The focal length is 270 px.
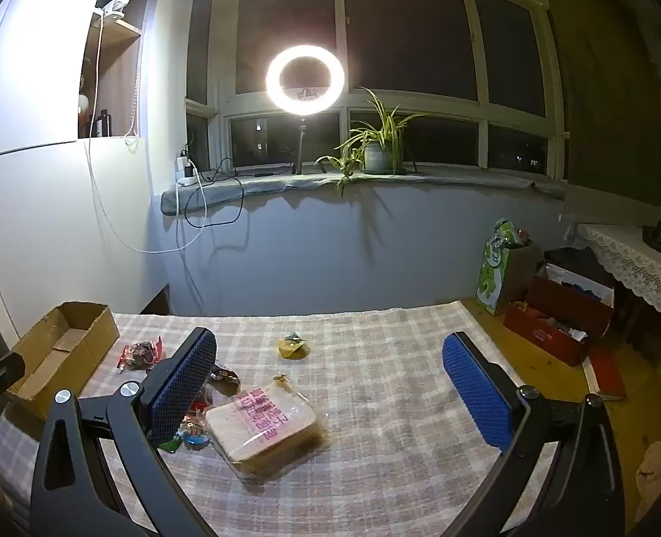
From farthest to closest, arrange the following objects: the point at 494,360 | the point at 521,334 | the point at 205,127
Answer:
the point at 205,127
the point at 521,334
the point at 494,360

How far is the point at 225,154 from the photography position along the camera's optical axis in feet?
4.54

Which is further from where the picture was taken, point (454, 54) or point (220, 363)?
point (454, 54)

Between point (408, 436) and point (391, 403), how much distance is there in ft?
0.17

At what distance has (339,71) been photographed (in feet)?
2.50

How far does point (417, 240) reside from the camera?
0.84m

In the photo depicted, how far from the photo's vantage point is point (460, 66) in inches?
48.19

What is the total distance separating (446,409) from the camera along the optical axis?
266 mm

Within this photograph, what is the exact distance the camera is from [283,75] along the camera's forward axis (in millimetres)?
784

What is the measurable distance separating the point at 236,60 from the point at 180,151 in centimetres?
77.2

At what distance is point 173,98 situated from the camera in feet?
2.54

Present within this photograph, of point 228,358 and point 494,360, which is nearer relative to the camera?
point 494,360

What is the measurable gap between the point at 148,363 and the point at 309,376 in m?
0.25

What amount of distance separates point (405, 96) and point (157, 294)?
158.6cm

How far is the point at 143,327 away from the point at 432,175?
87.3 cm

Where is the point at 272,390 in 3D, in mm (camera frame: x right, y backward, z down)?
(-62, -271, 133)

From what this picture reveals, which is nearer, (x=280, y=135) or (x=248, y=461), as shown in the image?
(x=248, y=461)

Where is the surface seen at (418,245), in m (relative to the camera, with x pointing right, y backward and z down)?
(0.284, -0.848, -0.071)

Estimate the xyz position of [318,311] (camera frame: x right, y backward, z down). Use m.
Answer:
(-0.040, -0.929, 0.147)

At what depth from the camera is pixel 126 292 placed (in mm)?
628

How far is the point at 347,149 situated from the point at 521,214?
2.209 feet

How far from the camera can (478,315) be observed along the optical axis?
2.740 ft

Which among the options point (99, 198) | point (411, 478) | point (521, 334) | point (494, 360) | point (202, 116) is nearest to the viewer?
point (411, 478)
